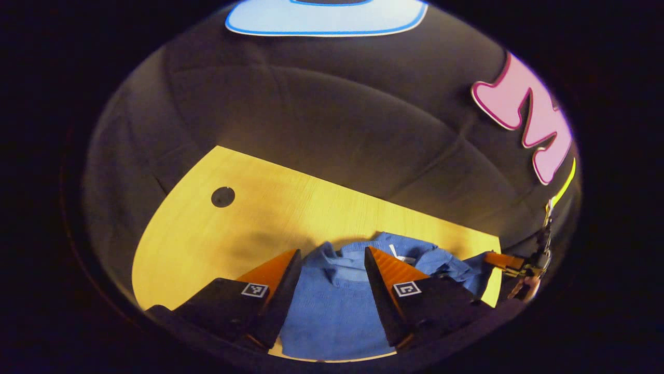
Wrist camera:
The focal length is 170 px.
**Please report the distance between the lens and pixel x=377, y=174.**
Roughly 11.4 inches from the viewpoint.

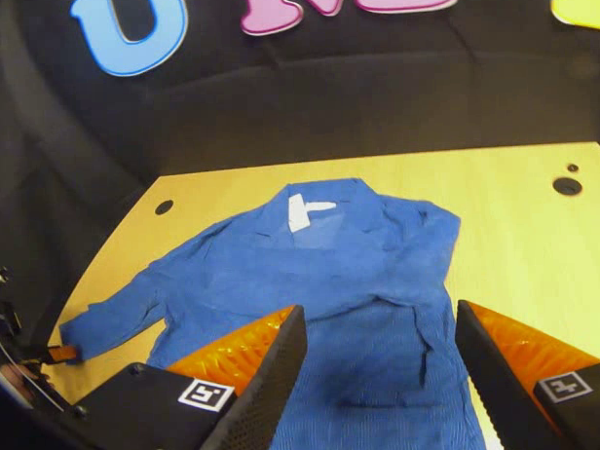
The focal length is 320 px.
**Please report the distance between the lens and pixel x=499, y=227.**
Roughly 15.2 inches from the viewpoint.

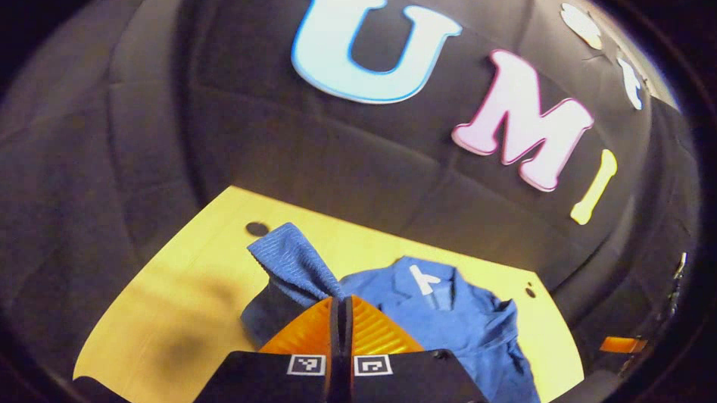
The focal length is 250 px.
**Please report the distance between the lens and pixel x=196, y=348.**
Roughly 8.3 inches from the viewpoint.

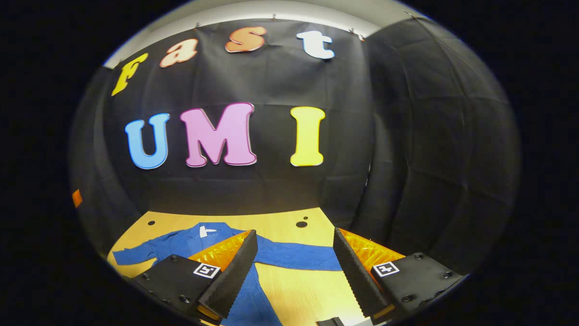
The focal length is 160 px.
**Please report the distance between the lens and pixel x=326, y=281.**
Roughly 12.3 inches from the viewpoint.

